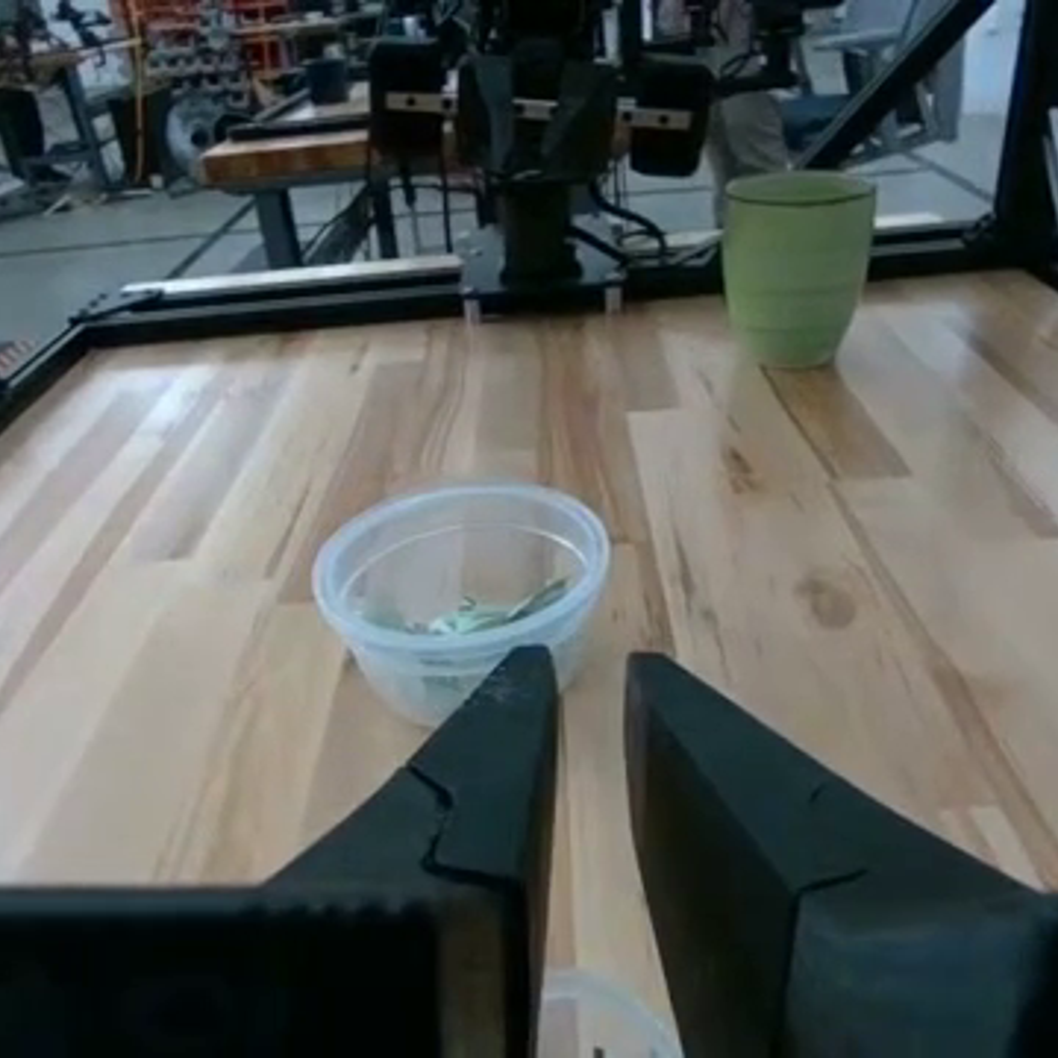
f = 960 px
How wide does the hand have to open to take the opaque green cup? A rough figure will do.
Something like 8cm.

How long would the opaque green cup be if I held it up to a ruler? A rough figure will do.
That's around 12cm.

